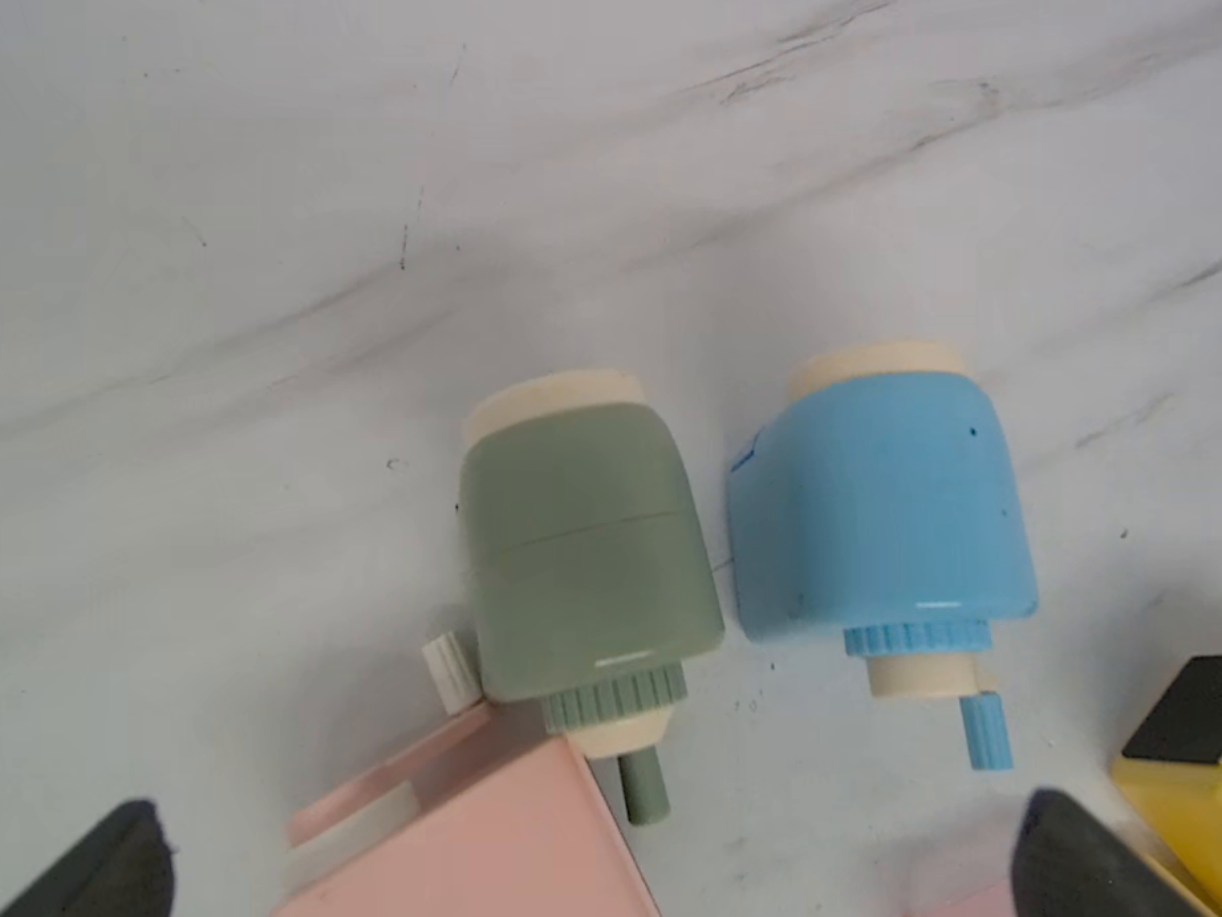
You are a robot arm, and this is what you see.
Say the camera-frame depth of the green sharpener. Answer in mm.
195
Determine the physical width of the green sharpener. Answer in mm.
54
